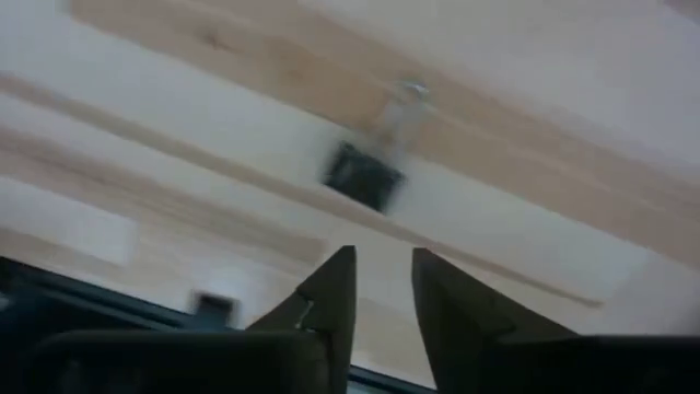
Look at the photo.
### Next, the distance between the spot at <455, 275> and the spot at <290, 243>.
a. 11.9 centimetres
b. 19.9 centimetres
a

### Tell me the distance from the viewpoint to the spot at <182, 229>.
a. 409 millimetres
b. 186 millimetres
b

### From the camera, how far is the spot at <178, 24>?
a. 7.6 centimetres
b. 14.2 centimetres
b

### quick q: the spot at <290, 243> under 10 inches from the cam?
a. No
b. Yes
b

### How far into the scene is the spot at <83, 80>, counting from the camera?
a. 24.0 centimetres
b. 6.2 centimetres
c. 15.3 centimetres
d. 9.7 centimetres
c

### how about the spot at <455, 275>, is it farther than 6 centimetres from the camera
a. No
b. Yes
b

